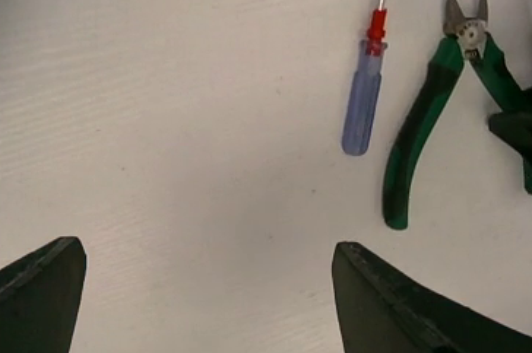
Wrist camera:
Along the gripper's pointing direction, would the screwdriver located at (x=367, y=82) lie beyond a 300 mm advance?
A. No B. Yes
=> A.
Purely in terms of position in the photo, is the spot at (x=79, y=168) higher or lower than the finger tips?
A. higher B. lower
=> A.
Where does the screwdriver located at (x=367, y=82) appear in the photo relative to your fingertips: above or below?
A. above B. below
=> A.
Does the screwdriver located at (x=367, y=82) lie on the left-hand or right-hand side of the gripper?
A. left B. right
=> B.
